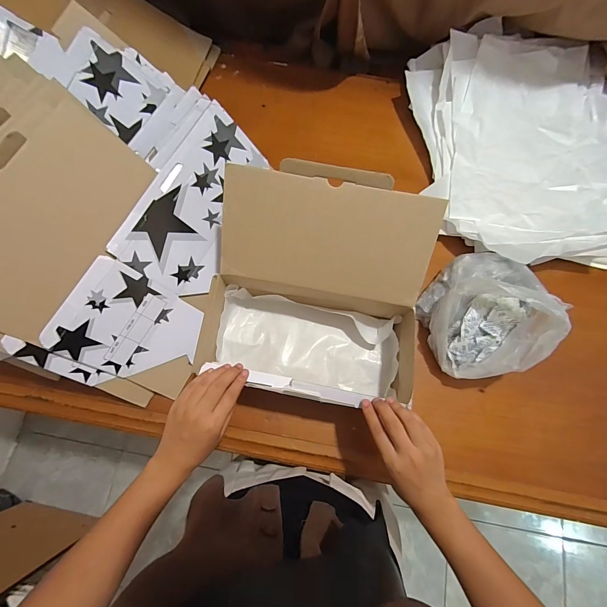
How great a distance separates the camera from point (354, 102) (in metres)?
0.67

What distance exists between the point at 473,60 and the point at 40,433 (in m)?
1.61

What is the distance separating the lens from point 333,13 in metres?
0.58

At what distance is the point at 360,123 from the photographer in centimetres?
65.8

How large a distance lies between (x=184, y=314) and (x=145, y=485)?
0.787ft

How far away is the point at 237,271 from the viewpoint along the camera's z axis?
1.485 feet

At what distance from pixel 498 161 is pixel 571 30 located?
0.24 meters

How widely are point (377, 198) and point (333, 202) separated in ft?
0.18

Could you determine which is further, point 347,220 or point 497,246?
point 497,246

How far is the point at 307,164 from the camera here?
1.284 ft

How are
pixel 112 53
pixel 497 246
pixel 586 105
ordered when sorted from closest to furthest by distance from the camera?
pixel 112 53
pixel 497 246
pixel 586 105

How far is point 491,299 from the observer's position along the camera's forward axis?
0.49 meters

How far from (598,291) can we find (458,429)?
35.9cm

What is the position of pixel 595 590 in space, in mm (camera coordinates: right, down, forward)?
(940, 925, 1016)

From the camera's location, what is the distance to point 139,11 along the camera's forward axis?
62.5cm

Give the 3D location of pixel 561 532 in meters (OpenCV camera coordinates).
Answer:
(0.873, 0.779, 1.071)

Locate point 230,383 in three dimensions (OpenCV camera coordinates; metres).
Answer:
(-0.091, 0.101, 0.395)

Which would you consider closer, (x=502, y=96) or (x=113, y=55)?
(x=113, y=55)

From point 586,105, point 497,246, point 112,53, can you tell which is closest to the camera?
point 112,53

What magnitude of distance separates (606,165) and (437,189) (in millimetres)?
312

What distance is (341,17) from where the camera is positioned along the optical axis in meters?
0.57

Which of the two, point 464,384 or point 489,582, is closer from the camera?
point 489,582

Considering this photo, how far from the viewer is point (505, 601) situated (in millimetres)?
302
